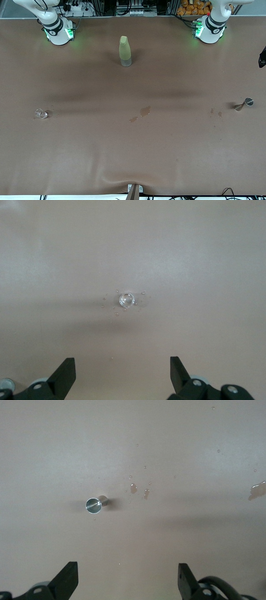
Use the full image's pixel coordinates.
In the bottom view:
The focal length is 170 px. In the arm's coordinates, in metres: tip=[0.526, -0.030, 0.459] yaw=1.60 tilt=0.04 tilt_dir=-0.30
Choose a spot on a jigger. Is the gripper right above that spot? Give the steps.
Jigger: at (95, 504)
Spot straight below the gripper: (138, 507)
Offset right in the picture ≈ -0.131 m
Offset up in the picture ≈ 0.027 m
Picture right, in the arm's axes = (cos(yaw), sin(yaw)) = (cos(1.60), sin(1.60)) = (-0.029, 1.000)
Picture up, in the arm's axes = (-sin(yaw), cos(yaw)) = (-1.000, -0.029)
Move = offset right * picture right + offset up * picture up = -0.131 * (-0.029, 1.000) + 0.027 * (-1.000, -0.029) = (-0.023, -0.132) m
Goal = tip + move = (0.526, -0.030) + (-0.023, -0.132) = (0.503, -0.162) m
Distance to move = sqrt((-0.023)^2 + (-0.132)^2) = 0.134 m
Lined up (within 0.02 m)? 0.134 >= 0.02, so no
